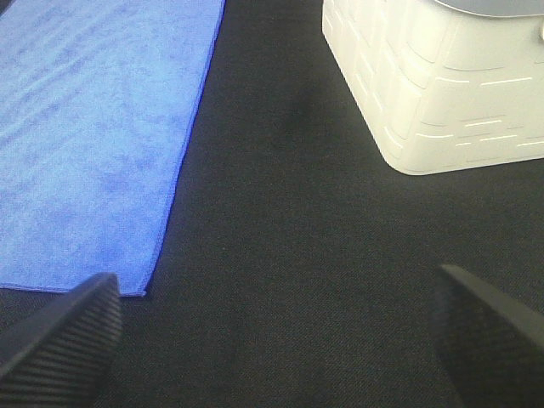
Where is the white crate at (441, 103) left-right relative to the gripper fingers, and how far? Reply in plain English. Should be 144 mm to the right.
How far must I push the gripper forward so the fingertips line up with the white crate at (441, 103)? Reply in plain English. 248 mm or so.
